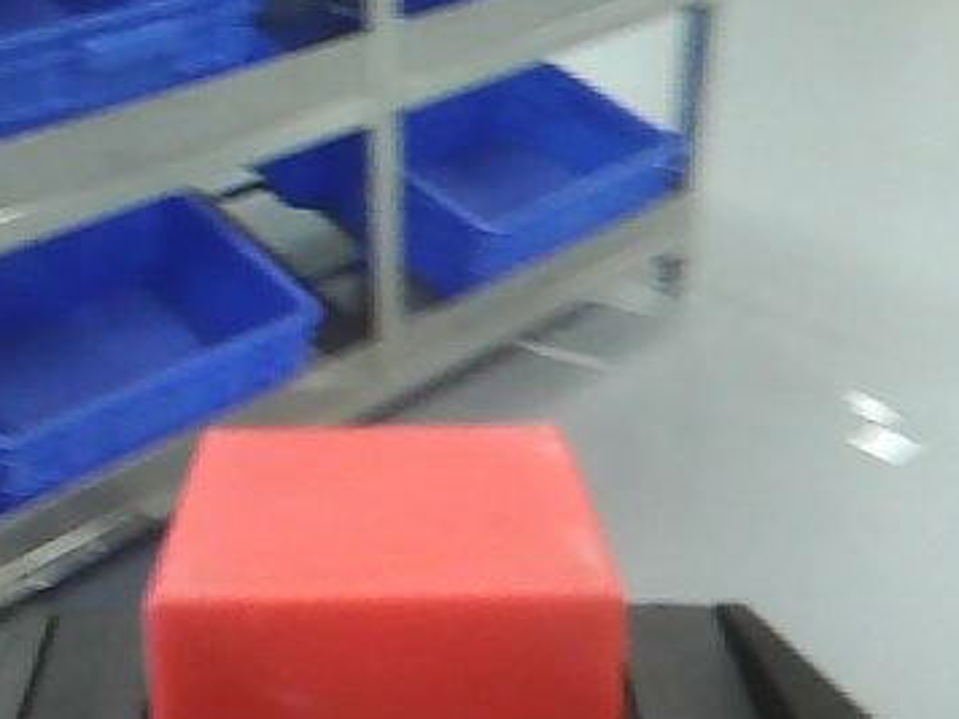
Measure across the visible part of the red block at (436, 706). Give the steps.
True size ≈ 3.3 cm
Edge pixels: (152, 706), (620, 706)
Size in pixels = 620 − 152 = 468 px
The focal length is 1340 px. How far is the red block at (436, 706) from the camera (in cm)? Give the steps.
Distance from the camera = focal length × true size / size in pixels = 1340 × 3.3 / 468 = 9.4 cm
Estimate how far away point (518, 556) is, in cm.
9.4
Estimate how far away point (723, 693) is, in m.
0.10
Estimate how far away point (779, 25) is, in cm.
298.8
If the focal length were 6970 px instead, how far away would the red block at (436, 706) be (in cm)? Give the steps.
Distance from the camera = focal length × true size / size in pixels = 6970 × 3.3 / 468 = 49.1 cm
